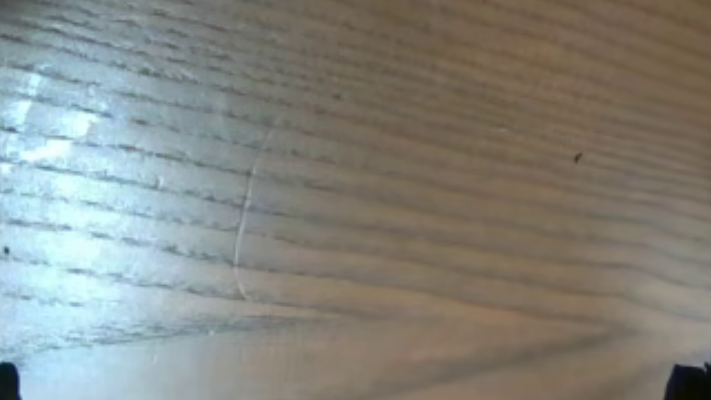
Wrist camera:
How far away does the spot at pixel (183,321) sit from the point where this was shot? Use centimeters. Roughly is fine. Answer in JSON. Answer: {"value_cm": 18}
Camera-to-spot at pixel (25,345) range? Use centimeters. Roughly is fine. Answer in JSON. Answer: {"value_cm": 16}
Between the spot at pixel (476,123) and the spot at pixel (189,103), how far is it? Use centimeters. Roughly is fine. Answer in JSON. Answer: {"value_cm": 7}
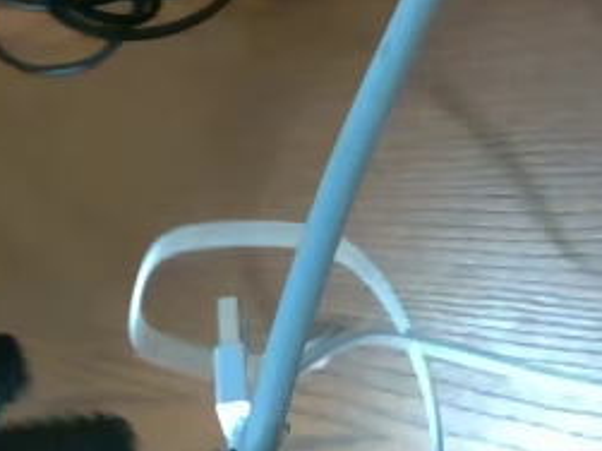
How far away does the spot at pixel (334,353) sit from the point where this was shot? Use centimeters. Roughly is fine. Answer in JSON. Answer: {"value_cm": 33}
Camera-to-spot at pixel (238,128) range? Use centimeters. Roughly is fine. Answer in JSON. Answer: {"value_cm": 33}
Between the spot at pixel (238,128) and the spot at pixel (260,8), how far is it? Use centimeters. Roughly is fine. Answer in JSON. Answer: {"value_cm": 5}
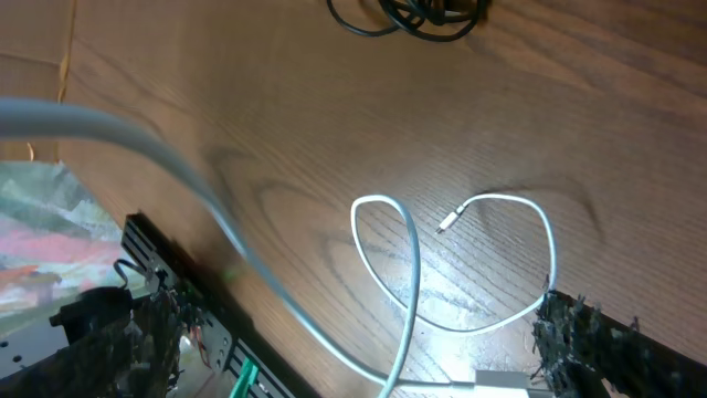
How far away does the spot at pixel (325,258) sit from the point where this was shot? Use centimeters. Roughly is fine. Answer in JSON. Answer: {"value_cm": 38}
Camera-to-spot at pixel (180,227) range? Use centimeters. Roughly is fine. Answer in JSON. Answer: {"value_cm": 53}
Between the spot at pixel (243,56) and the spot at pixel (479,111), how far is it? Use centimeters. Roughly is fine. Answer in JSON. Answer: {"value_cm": 29}
